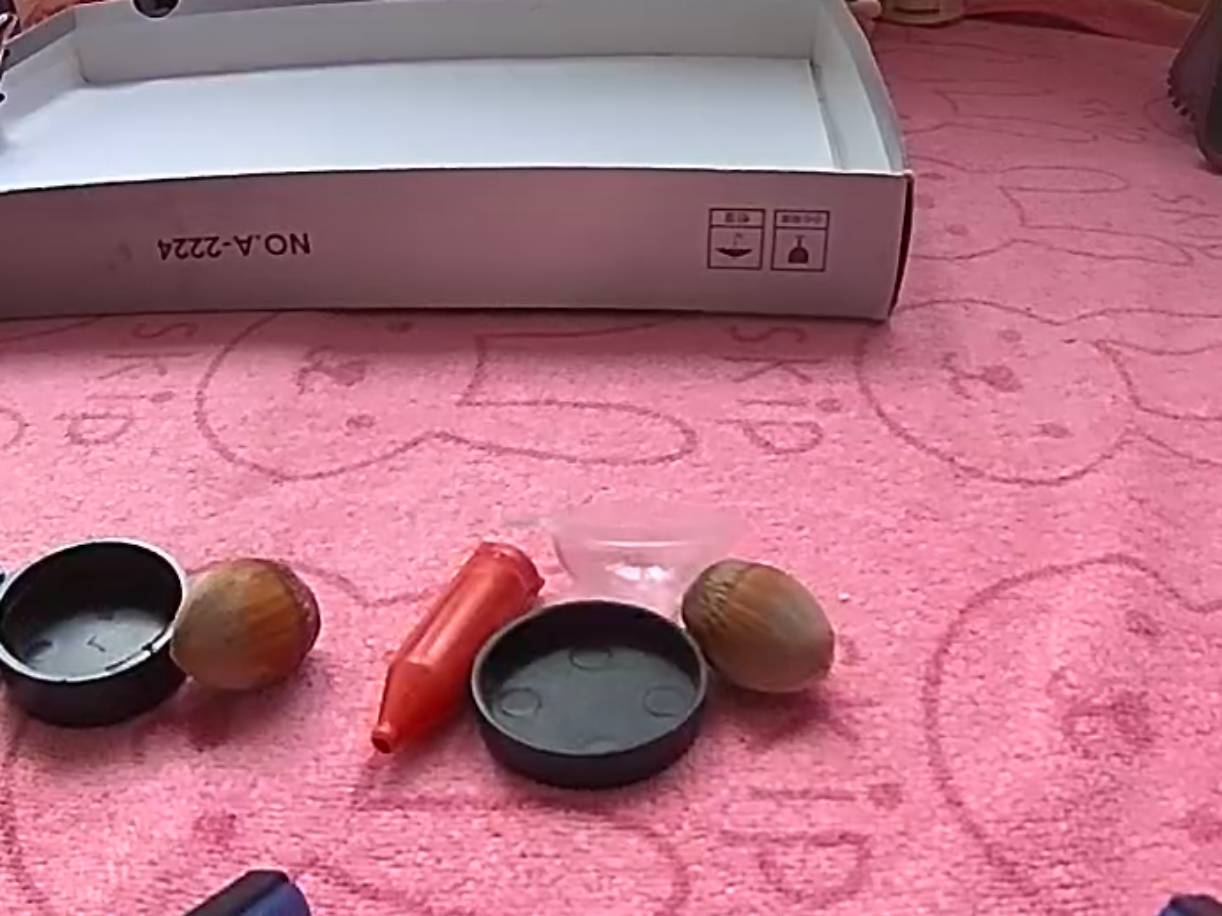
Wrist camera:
The camera is staying still. Which way should the shallow white box seen at (388, 80) move so it's centred from side to side in the photo? Answer: right
Which horizontal direction in the frame leads the black lid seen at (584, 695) to the shallow white box seen at (388, 80)? Answer: left
Camera-relative depth: does the shallow white box seen at (388, 80) move closer or farther to get to the black lid? Answer: closer
Is the black lid too wide to fit in a gripper that opens to 1.6 cm? Write 1 for yes and 0 for no. Answer: 1
Image-space vertical direction of the shallow white box seen at (388, 80) relative to the black lid: up or down? Answer: up
